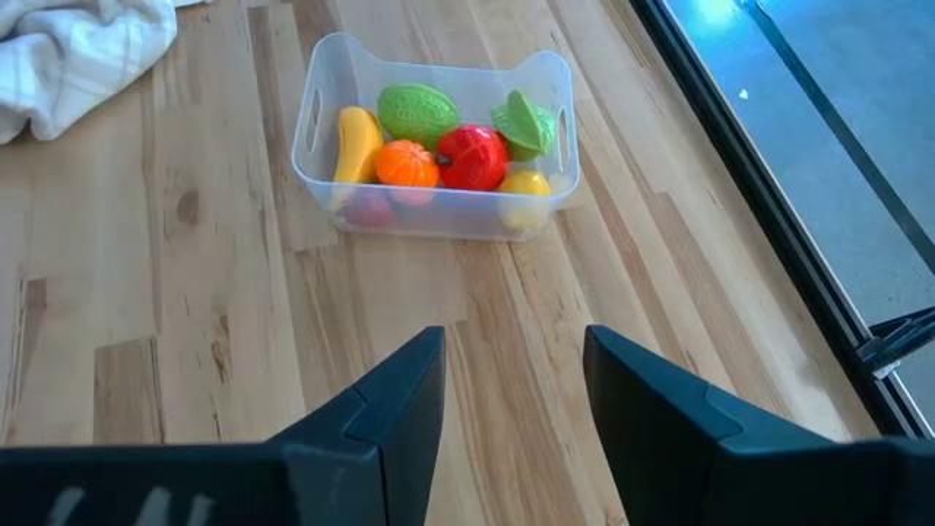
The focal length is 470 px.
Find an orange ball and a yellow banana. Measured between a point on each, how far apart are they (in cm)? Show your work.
Orange ball: at (406, 165), depth ≈ 36.8 cm
Yellow banana: at (355, 146), depth ≈ 37.8 cm
Offset across the image ≈ 4.6 cm
Depth offset = 37.8 - 36.8 = 1.0 cm
Straight-line distance = √(offset across the image² + depth offset²) = √(4.6² + 1.0²) = 4.7 cm
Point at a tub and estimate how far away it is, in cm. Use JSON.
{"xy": [431, 139], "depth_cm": 39.1}
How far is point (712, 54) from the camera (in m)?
1.73
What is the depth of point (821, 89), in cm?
176.2
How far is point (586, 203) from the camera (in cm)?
42.1
